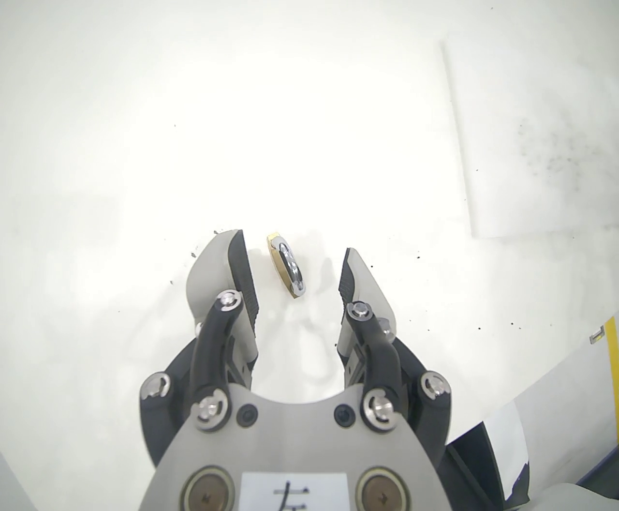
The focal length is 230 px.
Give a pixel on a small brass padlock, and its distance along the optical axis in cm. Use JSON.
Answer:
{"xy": [285, 266], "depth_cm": 15.5}

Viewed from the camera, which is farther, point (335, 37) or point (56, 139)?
point (335, 37)

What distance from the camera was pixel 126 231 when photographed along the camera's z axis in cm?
16.7

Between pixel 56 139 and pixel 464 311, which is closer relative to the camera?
pixel 56 139

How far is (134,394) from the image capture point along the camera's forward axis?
0.551 feet

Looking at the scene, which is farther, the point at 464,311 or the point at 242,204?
the point at 464,311

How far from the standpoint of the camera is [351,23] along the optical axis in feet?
0.637

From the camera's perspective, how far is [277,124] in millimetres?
184

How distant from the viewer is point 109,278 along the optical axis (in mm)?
165

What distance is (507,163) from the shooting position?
0.700 ft

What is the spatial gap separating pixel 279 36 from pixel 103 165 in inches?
6.91

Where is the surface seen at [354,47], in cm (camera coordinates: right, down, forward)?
(4.6, -18.3, 19.4)

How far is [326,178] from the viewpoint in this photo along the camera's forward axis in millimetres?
190

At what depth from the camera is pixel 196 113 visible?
174mm

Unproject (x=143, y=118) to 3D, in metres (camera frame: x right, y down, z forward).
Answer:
(-0.120, -0.104, 0.168)

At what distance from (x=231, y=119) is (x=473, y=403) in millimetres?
340

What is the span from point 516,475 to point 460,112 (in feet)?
3.048

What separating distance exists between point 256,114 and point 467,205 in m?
0.203
